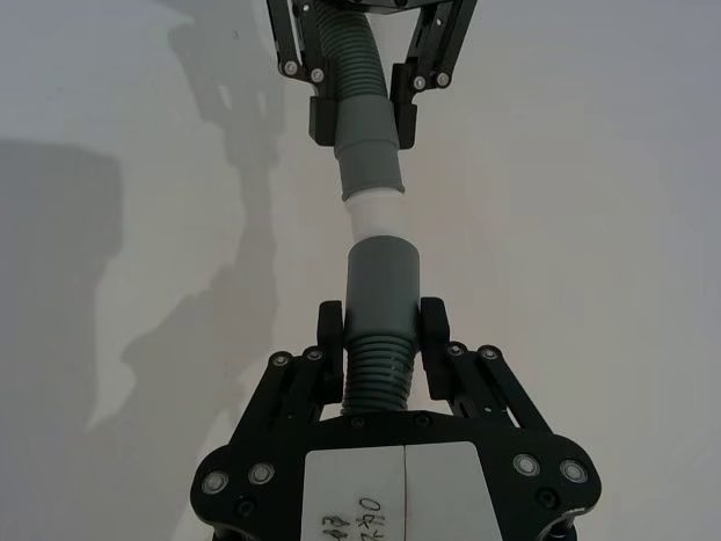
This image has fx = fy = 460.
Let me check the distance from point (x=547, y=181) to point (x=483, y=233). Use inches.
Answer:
2.9 inches
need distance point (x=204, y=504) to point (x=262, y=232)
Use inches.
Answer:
7.0 inches
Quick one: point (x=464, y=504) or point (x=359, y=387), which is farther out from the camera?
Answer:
Point (x=359, y=387)
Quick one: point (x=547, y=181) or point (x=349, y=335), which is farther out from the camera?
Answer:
Point (x=547, y=181)
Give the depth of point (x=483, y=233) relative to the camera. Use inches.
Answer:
15.8 inches
